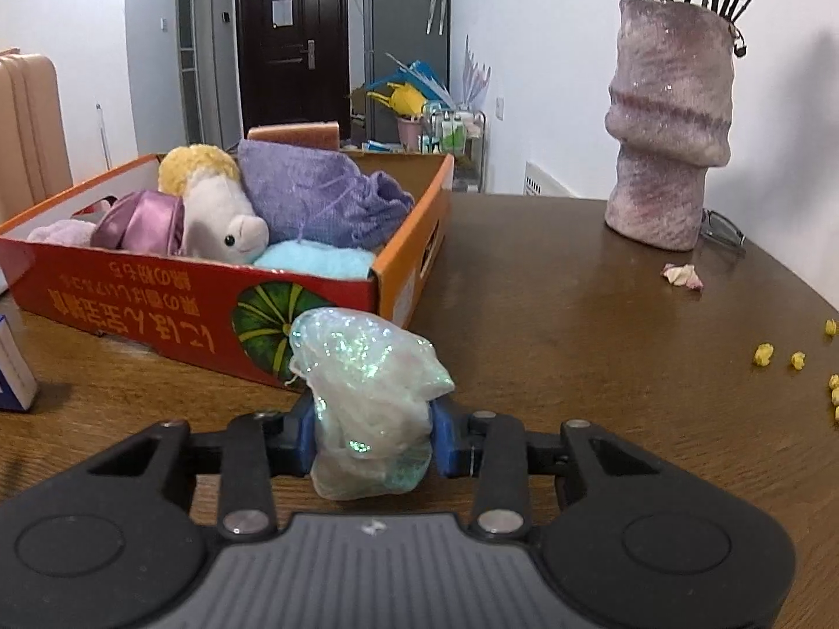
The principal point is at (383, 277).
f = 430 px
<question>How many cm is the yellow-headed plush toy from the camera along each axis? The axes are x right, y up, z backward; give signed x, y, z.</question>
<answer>(-9.7, 5.0, -25.1)</answer>
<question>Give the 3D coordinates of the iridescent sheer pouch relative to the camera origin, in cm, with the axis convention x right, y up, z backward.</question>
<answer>(-0.2, -2.5, -11.6)</answer>
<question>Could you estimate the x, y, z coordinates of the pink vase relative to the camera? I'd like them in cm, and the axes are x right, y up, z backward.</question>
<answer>(25.7, 14.2, -29.2)</answer>
